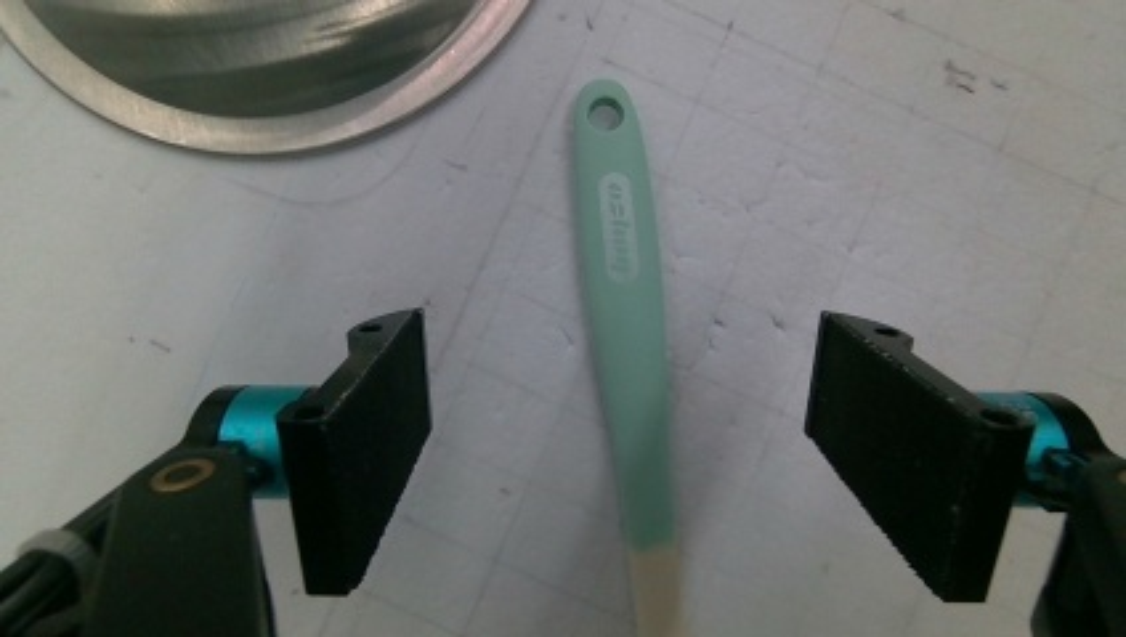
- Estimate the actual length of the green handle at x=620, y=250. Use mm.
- 109 mm end to end.
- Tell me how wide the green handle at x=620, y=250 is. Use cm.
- Just about 1.7 cm.
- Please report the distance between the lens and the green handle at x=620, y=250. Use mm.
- Somewhere near 133 mm.
